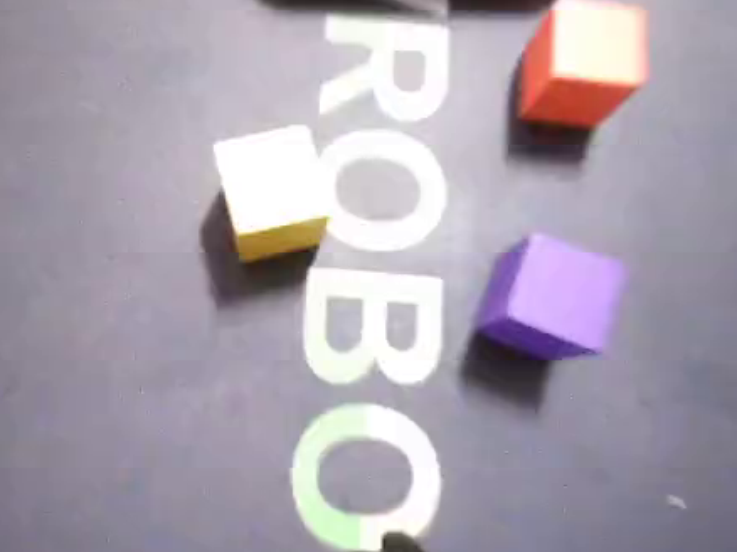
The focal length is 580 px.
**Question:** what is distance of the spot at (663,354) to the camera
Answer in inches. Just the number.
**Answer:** 7.8

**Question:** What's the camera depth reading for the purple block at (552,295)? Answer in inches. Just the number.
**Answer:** 6.5

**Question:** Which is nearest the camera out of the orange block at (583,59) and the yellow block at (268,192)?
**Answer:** yellow block

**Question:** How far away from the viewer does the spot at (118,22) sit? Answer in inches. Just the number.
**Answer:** 6.9

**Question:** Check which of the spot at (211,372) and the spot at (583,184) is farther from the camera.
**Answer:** spot at (583,184)

